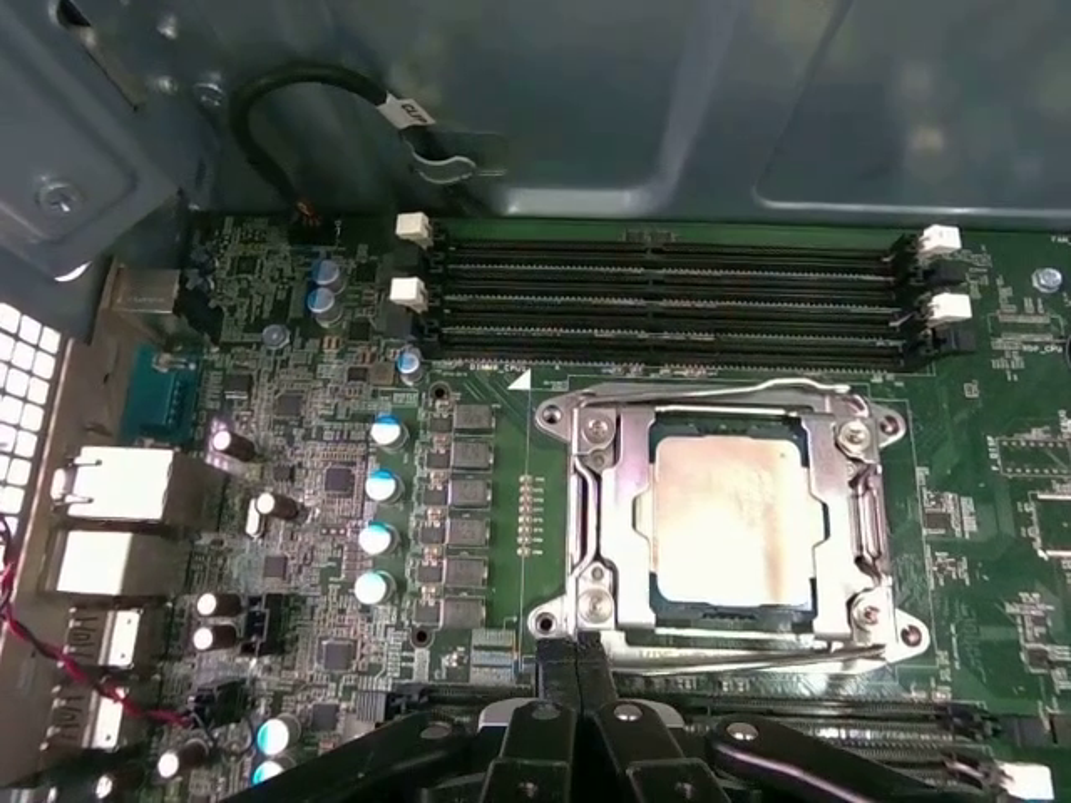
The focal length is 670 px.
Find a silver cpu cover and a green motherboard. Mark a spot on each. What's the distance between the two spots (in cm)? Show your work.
Silver cpu cover: pixel (720, 517), depth: about 17.1 cm
Green motherboard: pixel (979, 469), depth: about 18.1 cm
Offset across the image: about 7.6 cm
Depth offset = 18.1 - 17.1 = 1.0 cm
Distance = sqrt(offset across the image^2 + depth offset^2) = sqrt(7.6^2 + 1.0^2) = 7.7 cm
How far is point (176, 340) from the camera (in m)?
0.189
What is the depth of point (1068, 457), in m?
0.182
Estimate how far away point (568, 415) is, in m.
0.185
